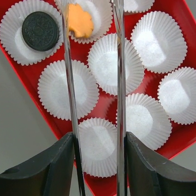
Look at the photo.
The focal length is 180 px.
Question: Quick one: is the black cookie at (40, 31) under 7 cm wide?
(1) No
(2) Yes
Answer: 2

